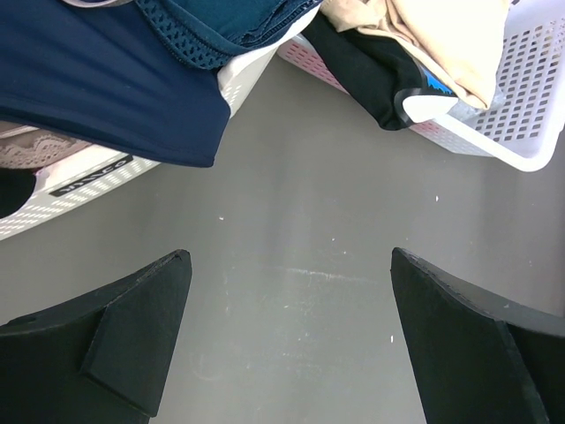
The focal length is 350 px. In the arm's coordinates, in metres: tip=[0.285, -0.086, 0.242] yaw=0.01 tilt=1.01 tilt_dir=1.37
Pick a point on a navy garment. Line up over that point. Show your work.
Navy garment: pixel (106, 88)
Where the gripper would land: (223, 252)
Error right in the picture ≈ -0.077 m
Error up in the picture ≈ 0.071 m
Picture right, in the arm's axes = (cos(yaw), sin(yaw)) = (cos(0.01), sin(0.01)) = (1.000, 0.010)
Picture up, in the arm's axes = (-sin(yaw), cos(yaw)) = (-0.010, 1.000)
Move = error right × picture right + error up × picture up = -0.077 × (1.000, 0.010) + 0.071 × (-0.010, 1.000) = (-0.078, 0.070) m
Goal = tip + move = (0.285, -0.086) + (-0.078, 0.070) = (0.207, -0.016) m
Distance to move = √((-0.078)² + 0.070²) = 0.105 m
Lined up to begin with (within 0.02 m)? 0.105 ≥ 0.02, so no
